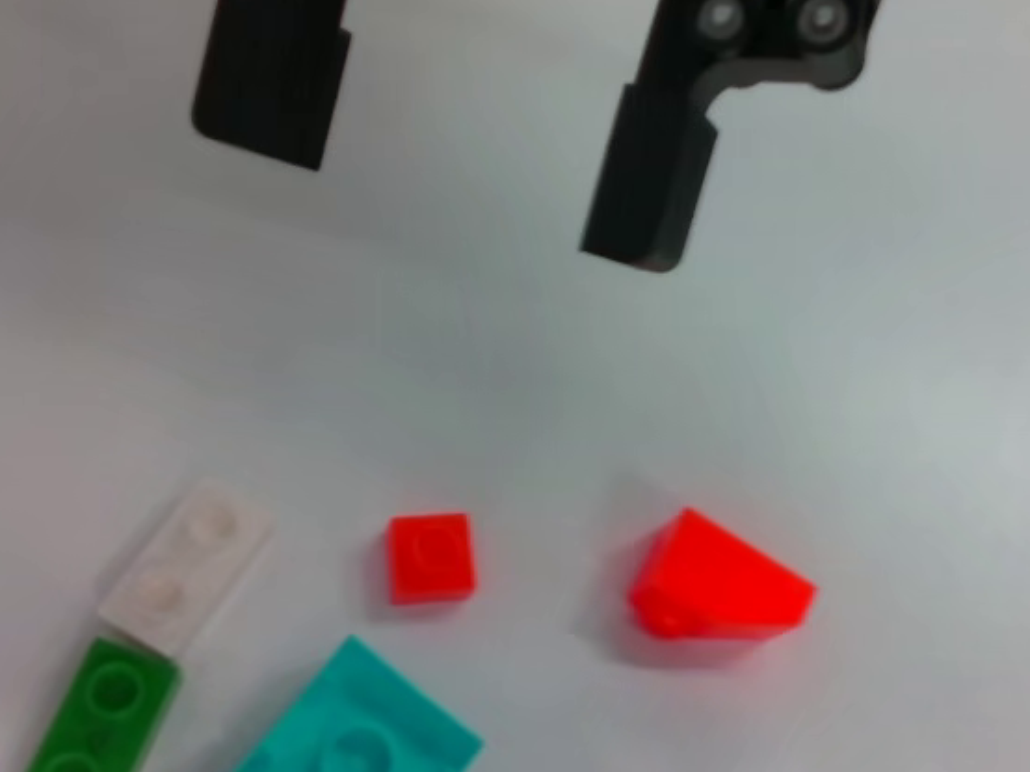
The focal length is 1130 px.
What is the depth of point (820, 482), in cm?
25.8
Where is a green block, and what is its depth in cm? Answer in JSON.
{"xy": [97, 750], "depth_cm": 19.7}
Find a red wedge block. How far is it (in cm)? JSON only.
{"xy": [722, 583], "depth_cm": 22.9}
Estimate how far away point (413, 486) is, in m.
0.232
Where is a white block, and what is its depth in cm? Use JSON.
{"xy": [186, 566], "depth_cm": 21.2}
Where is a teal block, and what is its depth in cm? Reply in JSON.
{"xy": [356, 771], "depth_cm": 20.5}
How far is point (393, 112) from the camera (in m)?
0.265
